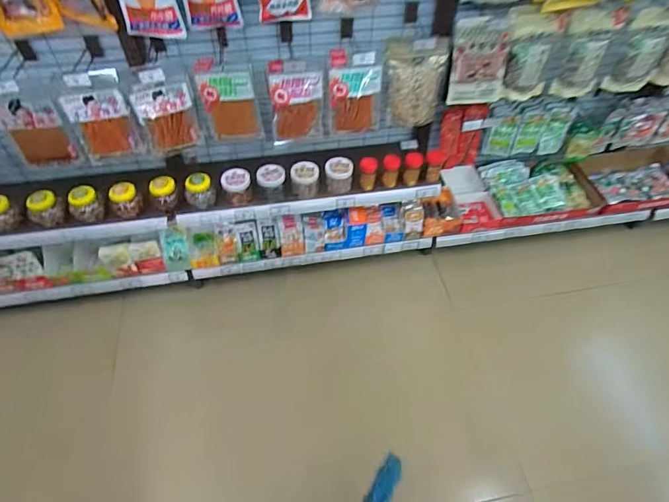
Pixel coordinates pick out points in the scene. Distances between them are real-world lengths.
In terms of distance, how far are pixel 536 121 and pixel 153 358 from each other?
1599 mm

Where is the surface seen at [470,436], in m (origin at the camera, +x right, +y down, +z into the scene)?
(0.394, 0.539, 1.247)

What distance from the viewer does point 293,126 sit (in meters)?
1.275

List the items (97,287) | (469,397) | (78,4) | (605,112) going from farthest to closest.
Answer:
(605,112)
(97,287)
(469,397)
(78,4)

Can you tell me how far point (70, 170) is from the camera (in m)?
1.273

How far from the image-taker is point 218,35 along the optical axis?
1208 mm

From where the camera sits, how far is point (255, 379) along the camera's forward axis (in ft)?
4.698

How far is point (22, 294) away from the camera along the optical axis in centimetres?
141.4

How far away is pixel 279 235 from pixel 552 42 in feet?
3.360

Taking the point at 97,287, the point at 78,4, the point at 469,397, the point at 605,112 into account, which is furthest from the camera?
the point at 605,112

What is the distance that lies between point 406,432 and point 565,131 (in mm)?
1199

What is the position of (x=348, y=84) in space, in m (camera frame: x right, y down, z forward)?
(0.039, -0.476, 1.227)

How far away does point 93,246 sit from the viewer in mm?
1384

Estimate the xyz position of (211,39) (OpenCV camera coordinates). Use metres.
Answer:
(-0.350, -0.602, 1.223)

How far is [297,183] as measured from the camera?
136.4 cm

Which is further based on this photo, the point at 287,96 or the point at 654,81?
the point at 654,81

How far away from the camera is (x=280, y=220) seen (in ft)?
4.785

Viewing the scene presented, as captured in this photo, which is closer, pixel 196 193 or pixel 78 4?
pixel 78 4

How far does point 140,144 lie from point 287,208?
18.54 inches

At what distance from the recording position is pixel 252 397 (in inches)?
54.86

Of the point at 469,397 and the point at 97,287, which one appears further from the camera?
the point at 97,287

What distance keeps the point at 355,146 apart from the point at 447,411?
0.954m

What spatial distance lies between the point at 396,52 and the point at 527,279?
3.975 feet
